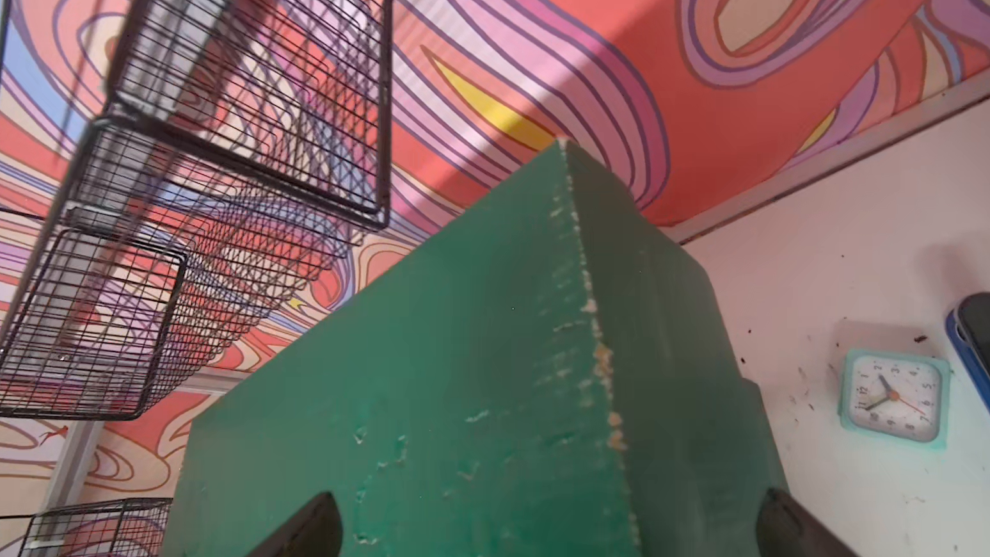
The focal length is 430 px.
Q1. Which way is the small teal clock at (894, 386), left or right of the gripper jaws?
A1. right

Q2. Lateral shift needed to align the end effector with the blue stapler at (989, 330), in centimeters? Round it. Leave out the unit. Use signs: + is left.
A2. -27

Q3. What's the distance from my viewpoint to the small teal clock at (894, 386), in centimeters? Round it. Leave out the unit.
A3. 32

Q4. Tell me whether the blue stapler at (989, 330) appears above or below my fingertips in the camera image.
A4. Above

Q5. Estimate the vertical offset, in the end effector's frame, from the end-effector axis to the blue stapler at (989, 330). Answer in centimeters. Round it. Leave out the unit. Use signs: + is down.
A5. 6

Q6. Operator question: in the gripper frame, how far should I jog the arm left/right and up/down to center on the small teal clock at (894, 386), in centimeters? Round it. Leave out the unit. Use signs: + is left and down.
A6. (-25, 13)

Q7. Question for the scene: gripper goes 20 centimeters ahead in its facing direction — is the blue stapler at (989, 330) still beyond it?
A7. Nope

